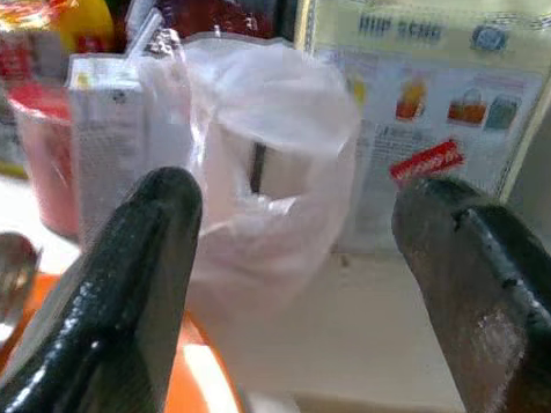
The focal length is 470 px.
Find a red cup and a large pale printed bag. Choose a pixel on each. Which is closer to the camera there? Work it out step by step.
Red cup: at (41, 105), depth ≈ 28.3 cm
Large pale printed bag: at (196, 111), depth ≈ 17.7 cm
Compare the depths: 17.7 < 28.3
Answer: large pale printed bag
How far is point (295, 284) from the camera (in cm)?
22.1
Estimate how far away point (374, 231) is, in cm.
30.7
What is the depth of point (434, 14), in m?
0.251
